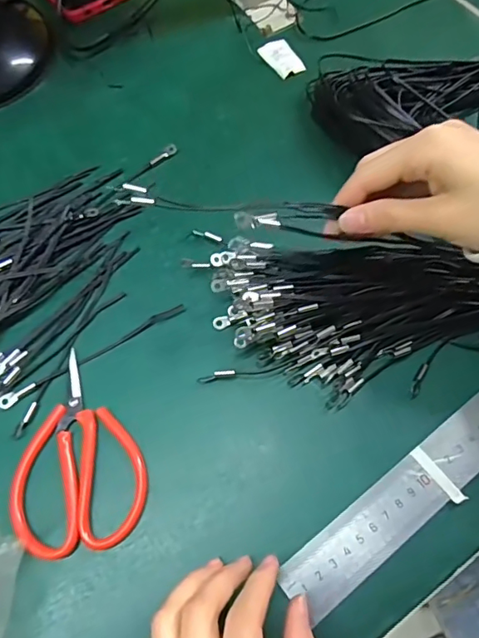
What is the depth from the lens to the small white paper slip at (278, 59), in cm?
42.6
